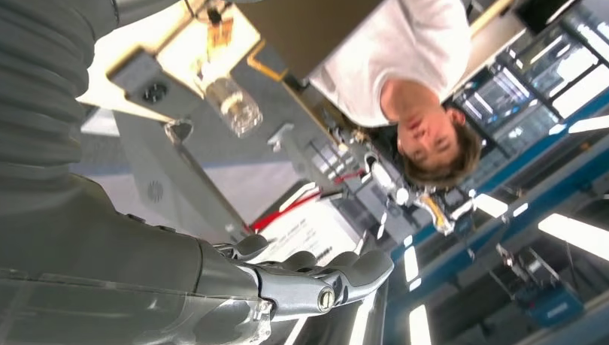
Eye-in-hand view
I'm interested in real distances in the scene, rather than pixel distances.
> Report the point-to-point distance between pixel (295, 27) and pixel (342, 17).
Roughly 52 millimetres.
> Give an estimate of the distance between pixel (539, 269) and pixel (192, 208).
Roughly 1939 millimetres.
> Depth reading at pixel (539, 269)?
Roughly 1839 millimetres.
